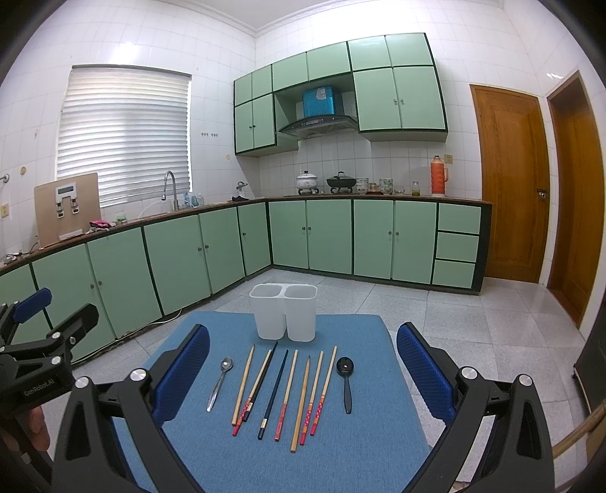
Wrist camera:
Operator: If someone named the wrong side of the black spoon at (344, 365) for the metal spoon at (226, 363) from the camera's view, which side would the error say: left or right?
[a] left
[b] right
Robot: b
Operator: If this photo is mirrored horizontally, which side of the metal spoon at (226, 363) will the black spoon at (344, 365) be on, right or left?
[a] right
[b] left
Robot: b
